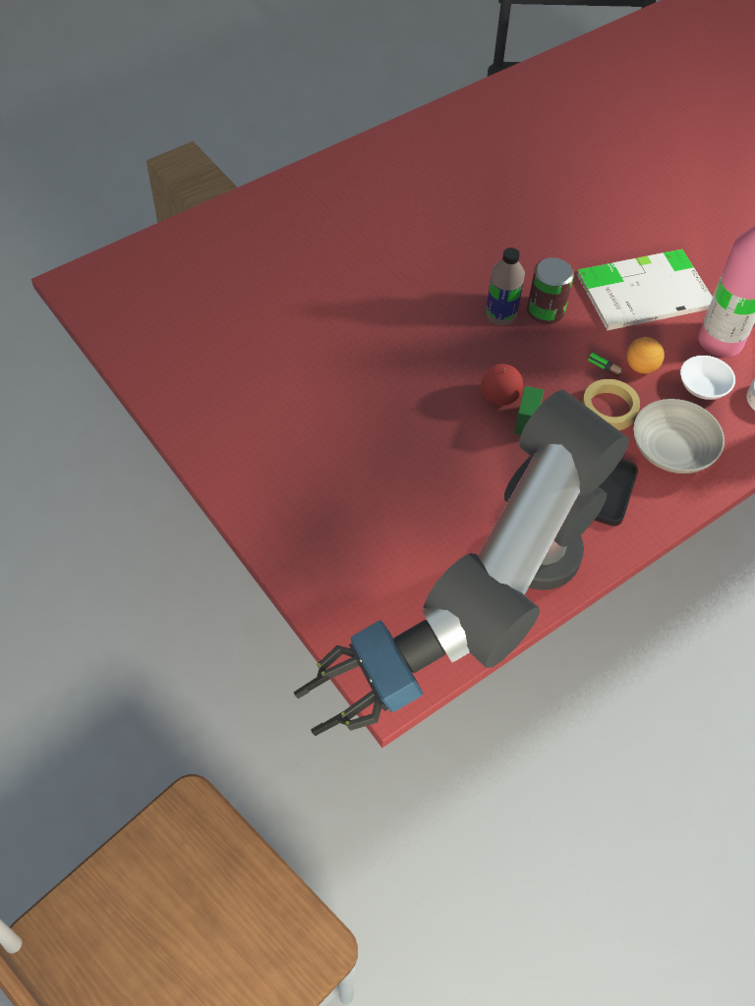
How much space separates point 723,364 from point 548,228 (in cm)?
48.5

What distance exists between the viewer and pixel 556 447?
1.542 m

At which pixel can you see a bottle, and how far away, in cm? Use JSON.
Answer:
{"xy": [505, 289], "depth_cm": 204.1}

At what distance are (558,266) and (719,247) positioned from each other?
0.421m

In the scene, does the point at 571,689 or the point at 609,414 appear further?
the point at 571,689

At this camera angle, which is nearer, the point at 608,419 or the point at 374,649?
the point at 374,649

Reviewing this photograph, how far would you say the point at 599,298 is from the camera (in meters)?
2.150

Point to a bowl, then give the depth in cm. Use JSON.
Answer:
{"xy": [707, 377], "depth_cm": 205.5}

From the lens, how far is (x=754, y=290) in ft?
6.374

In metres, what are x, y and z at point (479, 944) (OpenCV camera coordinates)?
(0.206, 0.894, 2.224)

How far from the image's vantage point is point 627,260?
2.210 metres

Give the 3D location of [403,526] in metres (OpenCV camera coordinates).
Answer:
(0.044, 0.039, 1.859)

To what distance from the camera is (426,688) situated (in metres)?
1.695

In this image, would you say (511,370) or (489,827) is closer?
(511,370)

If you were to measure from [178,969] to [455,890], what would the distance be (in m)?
0.716

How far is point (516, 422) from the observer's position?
194.7cm

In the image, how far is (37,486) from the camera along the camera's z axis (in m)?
2.816

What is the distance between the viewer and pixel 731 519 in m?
2.817

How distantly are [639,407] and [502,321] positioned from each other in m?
0.318
